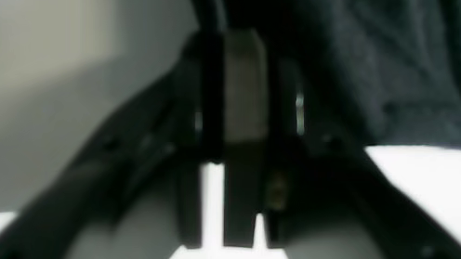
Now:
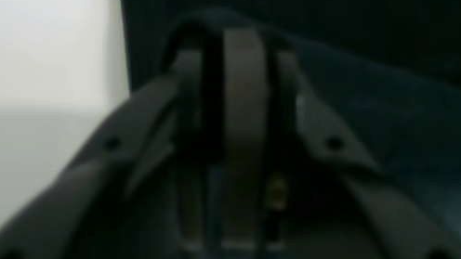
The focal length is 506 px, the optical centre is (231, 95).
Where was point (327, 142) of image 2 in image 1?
on the gripper
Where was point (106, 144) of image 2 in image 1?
on the gripper
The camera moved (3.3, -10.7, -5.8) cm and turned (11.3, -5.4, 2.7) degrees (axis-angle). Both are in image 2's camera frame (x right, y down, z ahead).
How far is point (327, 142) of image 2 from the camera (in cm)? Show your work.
Match in image 1: it moves with the camera, so can't triangulate
Depth by eye: about 8.7 cm
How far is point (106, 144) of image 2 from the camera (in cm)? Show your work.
Match in image 1: it moves with the camera, so can't triangulate
Depth by eye: about 8.7 cm
